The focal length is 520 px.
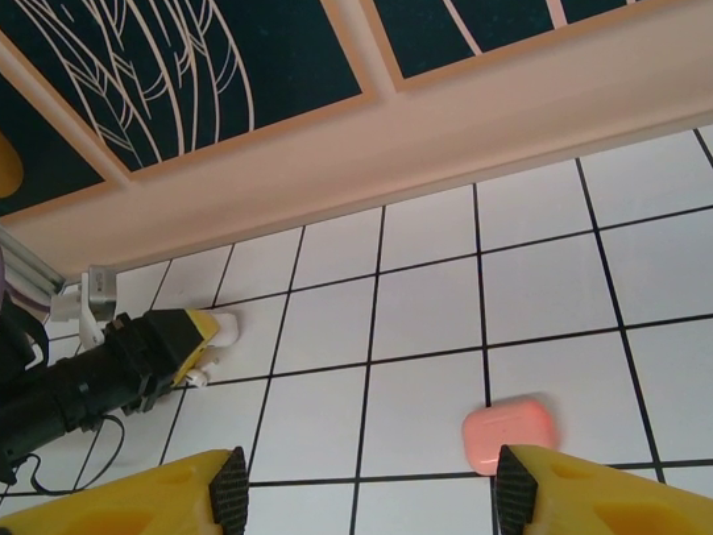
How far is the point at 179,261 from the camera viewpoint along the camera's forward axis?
0.674 metres

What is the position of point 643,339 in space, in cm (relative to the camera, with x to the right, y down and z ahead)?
(20.2, 5.1, 36.1)

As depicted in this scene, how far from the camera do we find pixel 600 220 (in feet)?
1.451

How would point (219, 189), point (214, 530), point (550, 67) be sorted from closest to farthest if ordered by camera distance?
point (214, 530) < point (550, 67) < point (219, 189)

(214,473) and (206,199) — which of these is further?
(206,199)

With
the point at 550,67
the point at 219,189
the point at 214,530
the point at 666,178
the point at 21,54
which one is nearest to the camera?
the point at 214,530

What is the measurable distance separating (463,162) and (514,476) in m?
0.515

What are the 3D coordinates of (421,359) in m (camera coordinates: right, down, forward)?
(0.053, 0.076, 0.427)

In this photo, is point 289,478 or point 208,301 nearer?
point 289,478

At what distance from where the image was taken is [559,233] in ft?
1.481

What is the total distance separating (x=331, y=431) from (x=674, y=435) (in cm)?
24.1

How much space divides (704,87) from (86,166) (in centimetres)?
66.9

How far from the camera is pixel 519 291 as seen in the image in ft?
1.409

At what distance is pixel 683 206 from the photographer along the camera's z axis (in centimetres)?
41.8

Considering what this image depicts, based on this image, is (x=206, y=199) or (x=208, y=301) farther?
(x=206, y=199)

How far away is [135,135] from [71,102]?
7.0 centimetres

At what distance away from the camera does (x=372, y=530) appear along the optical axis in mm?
352

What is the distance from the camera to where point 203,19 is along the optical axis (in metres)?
0.482

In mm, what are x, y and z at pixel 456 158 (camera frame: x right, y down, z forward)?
(108, -117, 565)

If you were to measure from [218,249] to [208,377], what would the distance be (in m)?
0.195

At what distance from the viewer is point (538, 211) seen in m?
0.478

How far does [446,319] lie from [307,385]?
0.134 metres

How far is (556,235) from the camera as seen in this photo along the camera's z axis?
45.1 centimetres
